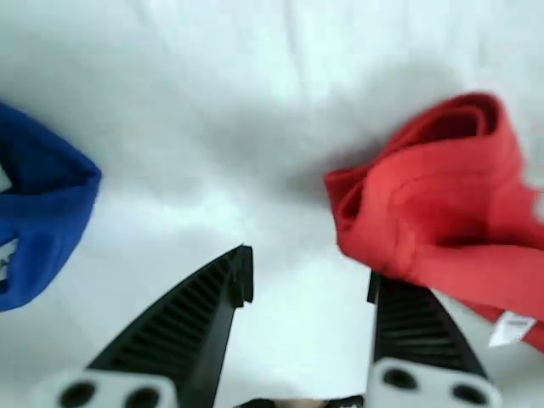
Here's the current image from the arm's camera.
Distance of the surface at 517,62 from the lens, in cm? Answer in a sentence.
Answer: That's 11.4cm.
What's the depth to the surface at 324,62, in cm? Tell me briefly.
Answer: Estimated at 11.1cm.
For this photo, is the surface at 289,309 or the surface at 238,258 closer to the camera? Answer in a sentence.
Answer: I'd say the surface at 238,258.
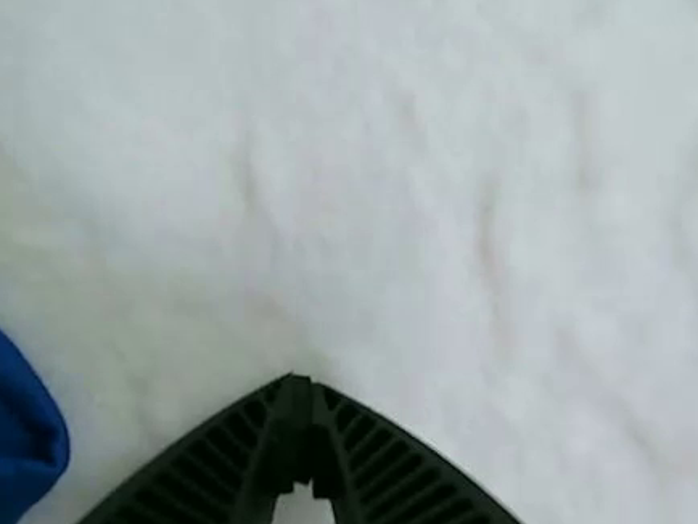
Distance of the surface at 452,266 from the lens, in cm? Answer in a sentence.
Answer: That's 12.1cm.
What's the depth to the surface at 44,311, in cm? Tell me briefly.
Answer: Estimated at 12.3cm.
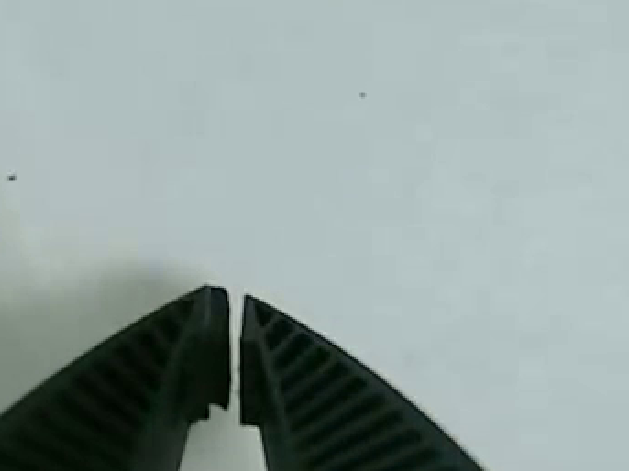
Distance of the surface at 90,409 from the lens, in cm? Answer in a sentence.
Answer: That's 9.9cm.
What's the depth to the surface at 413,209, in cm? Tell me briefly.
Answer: Estimated at 14.4cm.
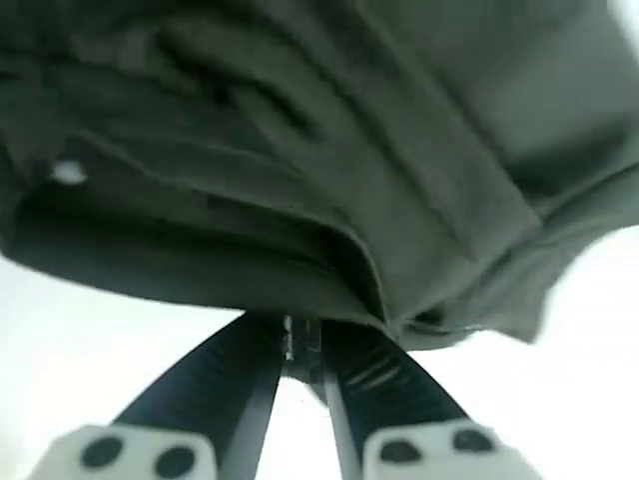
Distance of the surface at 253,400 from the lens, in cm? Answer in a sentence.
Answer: That's 9.1cm.
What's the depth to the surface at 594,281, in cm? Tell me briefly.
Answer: Estimated at 14.8cm.
